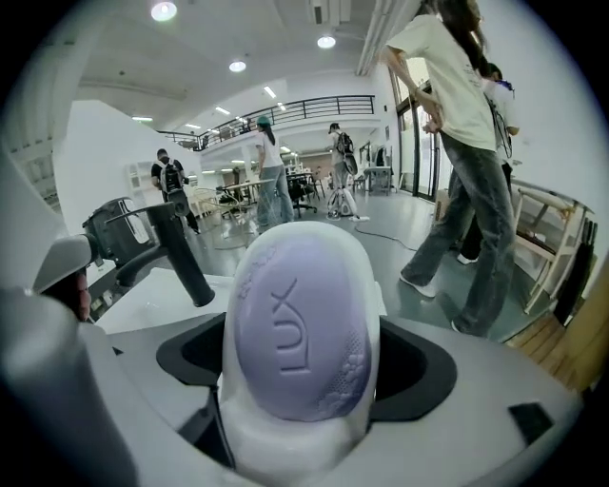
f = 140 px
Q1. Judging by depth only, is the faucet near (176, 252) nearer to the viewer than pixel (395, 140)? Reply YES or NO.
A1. YES

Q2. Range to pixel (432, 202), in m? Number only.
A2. 2.50

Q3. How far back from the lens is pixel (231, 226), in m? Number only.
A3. 2.39

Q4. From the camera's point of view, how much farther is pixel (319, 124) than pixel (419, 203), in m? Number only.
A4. 1.59

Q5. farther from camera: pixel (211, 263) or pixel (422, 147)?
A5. pixel (422, 147)

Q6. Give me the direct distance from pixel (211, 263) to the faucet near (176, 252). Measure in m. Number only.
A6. 1.34

